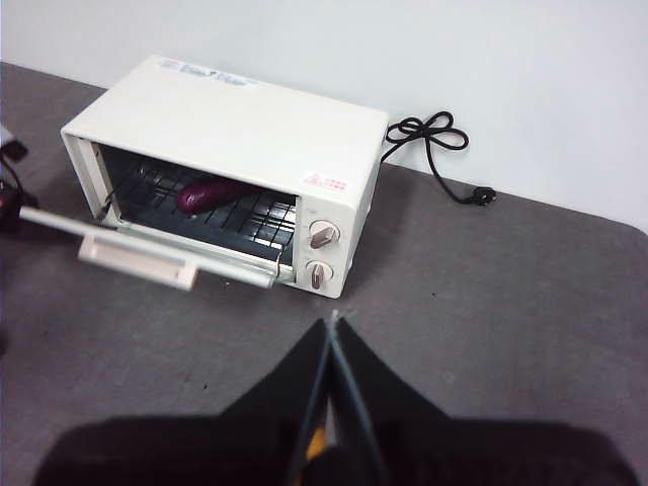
[request] How big is the depth gap between the spot at pixel 418,113 and the spot at pixel 261,135?
[A] 24.3 cm
[B] 91.9 cm
[C] 47.2 cm
[D] 178.8 cm
[reply] A
[request] How big is the depth gap between the spot at pixel 322,315 and the spot at pixel 326,168?
[A] 16.7 cm
[B] 10.2 cm
[reply] B
[request] How far are the spot at pixel 1,200 and the spot at pixel 27,274 from each other?
[A] 21.7 cm
[B] 10.6 cm
[C] 44.6 cm
[reply] B
[request] I'd like to know the distance between the spot at pixel 326,168 and the spot at pixel 418,113.
[A] 21.4 cm
[B] 91.2 cm
[C] 34.7 cm
[D] 56.3 cm
[reply] C
